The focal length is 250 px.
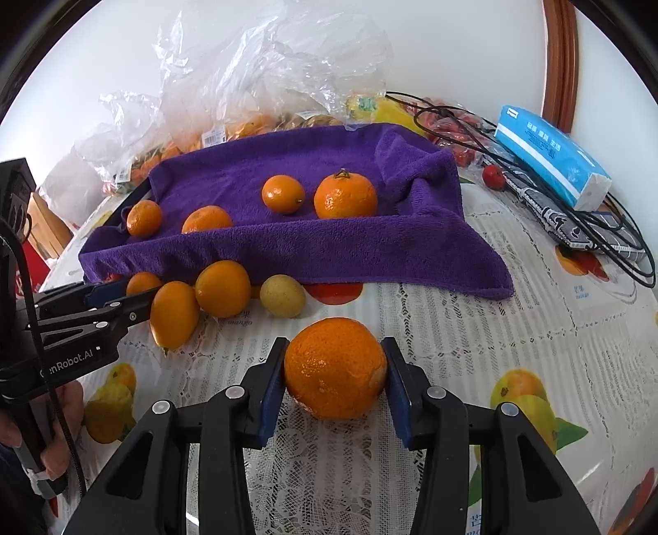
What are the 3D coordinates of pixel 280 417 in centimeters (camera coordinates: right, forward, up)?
(-2.5, 10.7, -6.6)

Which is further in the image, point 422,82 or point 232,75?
point 422,82

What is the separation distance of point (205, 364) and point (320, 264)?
0.296 feet

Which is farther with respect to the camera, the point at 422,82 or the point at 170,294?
the point at 422,82

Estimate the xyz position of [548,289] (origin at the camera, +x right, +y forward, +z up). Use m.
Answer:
(0.153, 0.132, -0.006)

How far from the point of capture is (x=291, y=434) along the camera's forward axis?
3.98 inches

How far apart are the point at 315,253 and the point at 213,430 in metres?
0.108

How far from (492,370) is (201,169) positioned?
0.380 m

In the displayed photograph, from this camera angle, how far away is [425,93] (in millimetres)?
355

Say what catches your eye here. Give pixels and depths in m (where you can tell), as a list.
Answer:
- purple towel [287,164]: 0.272 m
- rough-skinned orange [335,366]: 0.085 m
- blue tissue pack [551,164]
- small yellowish fruit [284,296]: 0.134 m
- fruit-print tablecloth [472,350]: 0.118 m

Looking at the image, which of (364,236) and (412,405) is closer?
(412,405)

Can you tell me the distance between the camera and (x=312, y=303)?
0.489 ft

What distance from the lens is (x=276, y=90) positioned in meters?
0.276

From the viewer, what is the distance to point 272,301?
13.5cm

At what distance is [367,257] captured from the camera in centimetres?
14.3

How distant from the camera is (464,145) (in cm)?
21.9

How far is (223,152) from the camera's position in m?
0.284

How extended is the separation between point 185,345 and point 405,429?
13.4 cm
